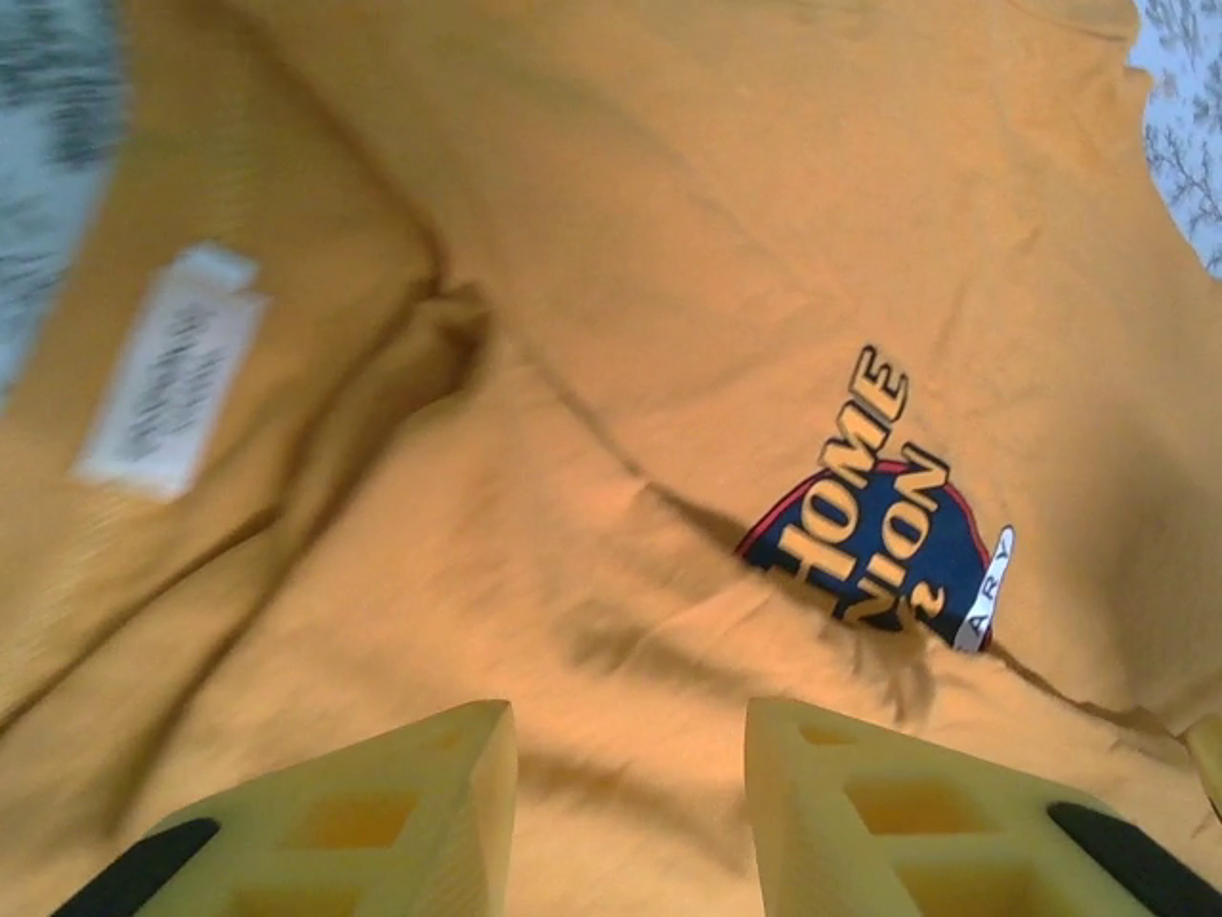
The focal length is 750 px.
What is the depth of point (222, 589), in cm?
14.5
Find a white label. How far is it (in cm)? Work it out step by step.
Location: (170, 367)
Opposite edges: (128, 487), (228, 250)
Size in pixels = sqrt((228 - 128)^2 + (487 - 250)^2) = 257 px
Real size ≈ 4.8 cm
Distance from the camera = focal length * real size / size in pixels = 750 * 4.8 / 257 = 14.0 cm
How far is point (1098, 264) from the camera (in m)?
0.317
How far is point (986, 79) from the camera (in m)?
0.262
